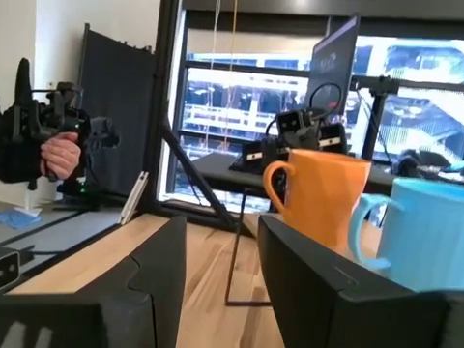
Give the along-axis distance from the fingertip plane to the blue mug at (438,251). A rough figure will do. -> 10 centimetres
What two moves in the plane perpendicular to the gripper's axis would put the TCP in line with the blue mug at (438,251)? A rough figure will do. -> 17 centimetres to the right / 8 centimetres down
